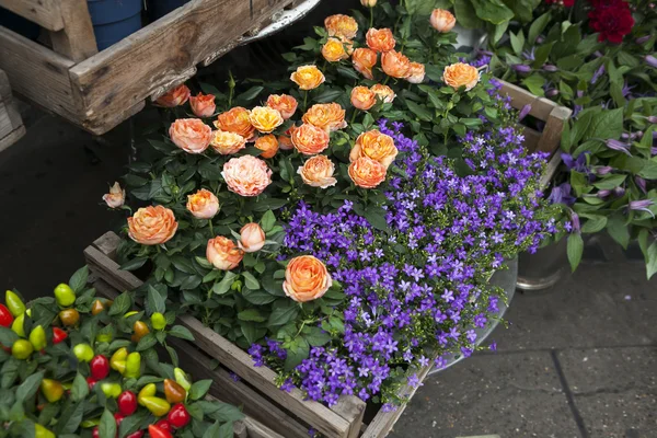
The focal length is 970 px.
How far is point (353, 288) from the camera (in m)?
1.071
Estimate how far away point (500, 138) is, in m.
1.270
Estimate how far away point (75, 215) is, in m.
1.652
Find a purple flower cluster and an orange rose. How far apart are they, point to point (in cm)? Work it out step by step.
Purple flower cluster: pixel (417, 263), depth ≈ 111.1 cm
Orange rose: pixel (152, 226), depth ≈ 101.7 cm
Offset across the image ≈ 29.0 cm
Depth offset = 111.1 - 101.7 = 9.4 cm
Total distance = √(offset across the image² + depth offset²) = √(29.0² + 9.4²) = 30.5 cm
